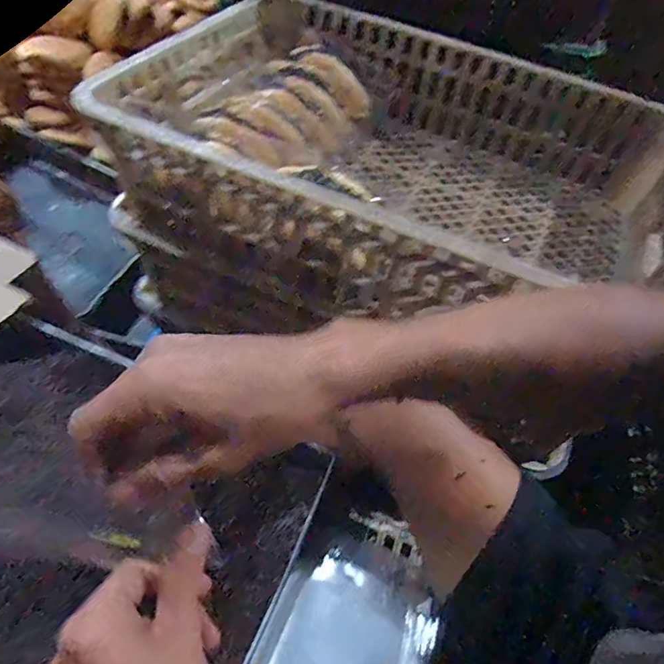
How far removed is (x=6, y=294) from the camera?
1.983 ft

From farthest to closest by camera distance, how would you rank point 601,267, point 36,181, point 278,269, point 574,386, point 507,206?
point 36,181 → point 507,206 → point 601,267 → point 278,269 → point 574,386

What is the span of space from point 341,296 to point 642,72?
0.47 m

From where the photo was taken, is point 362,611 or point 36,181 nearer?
point 362,611

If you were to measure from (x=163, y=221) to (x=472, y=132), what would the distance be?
0.48 metres

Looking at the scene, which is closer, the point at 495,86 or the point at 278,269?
the point at 278,269

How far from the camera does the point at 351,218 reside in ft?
1.37

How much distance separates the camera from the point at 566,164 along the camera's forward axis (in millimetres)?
707

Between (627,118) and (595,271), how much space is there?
214 millimetres

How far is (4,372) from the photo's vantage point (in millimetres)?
551

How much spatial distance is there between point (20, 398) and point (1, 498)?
0.12 metres

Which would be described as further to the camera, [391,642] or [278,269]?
[278,269]

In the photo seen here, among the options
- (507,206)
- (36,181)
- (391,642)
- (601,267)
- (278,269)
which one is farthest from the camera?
(36,181)

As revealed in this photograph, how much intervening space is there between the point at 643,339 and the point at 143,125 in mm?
438

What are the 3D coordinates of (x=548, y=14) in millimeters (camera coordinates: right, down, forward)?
(283, -412, 637)

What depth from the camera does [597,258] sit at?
1.992 ft

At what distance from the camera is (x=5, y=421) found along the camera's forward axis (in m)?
0.52

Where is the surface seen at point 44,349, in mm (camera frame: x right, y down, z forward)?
(-336, 21, 579)

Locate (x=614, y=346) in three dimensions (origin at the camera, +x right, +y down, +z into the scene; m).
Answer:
(0.166, 0.008, 0.275)

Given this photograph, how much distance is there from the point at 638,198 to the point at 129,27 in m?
1.16

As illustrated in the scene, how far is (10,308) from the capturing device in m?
0.59

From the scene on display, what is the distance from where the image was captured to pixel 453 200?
2.186 feet

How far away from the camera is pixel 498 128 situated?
2.363 feet
